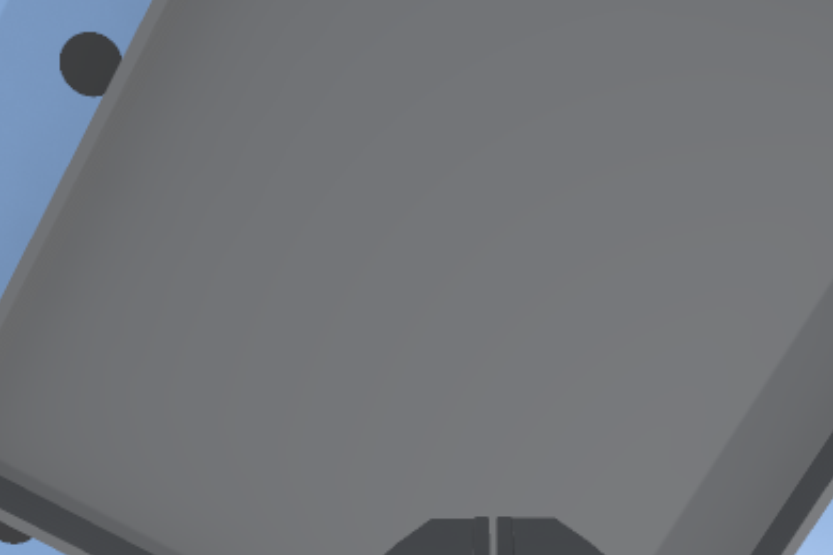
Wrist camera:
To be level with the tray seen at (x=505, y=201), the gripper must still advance 10 centimeters.
